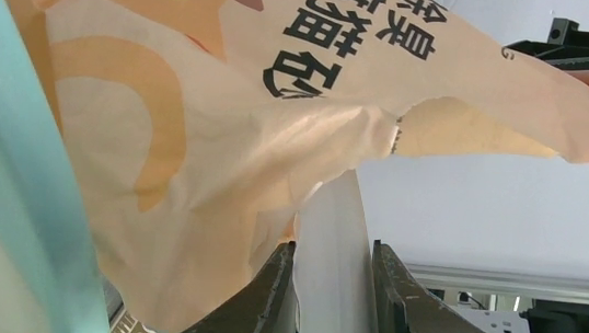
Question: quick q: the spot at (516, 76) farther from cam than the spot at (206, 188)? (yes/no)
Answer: Yes

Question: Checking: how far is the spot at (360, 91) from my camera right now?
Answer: Around 6.4 in

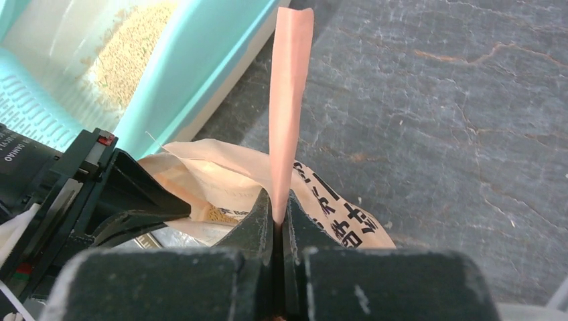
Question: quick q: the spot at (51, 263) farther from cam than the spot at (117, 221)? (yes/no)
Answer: No

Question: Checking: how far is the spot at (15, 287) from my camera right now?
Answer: Around 5.6 in

